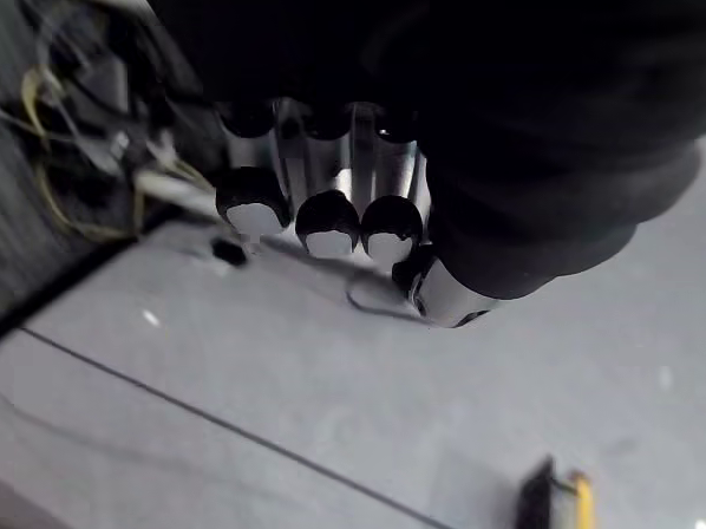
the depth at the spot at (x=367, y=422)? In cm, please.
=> 58.4
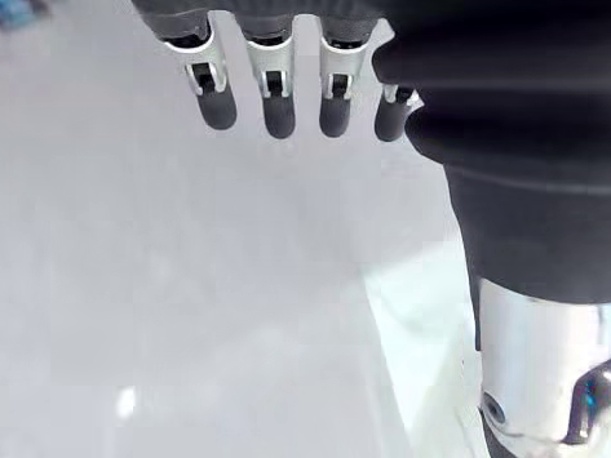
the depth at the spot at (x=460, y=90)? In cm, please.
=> 6.9
